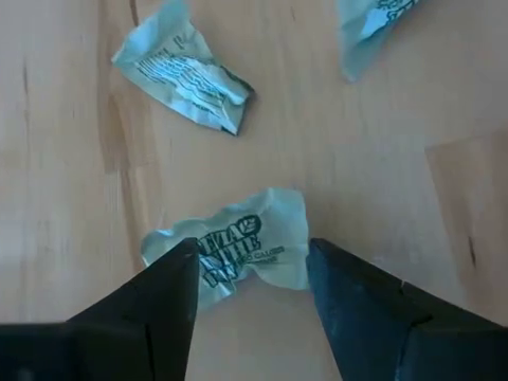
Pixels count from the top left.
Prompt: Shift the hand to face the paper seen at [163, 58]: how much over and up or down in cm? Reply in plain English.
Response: It needs 3.1 cm to the left and 5.9 cm up.

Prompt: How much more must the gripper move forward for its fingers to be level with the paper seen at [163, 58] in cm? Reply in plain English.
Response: Still 3.0 cm.

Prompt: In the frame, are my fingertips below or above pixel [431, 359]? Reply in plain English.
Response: In the frame, the fingertips are above pixel [431, 359].

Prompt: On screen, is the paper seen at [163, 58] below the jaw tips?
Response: No.

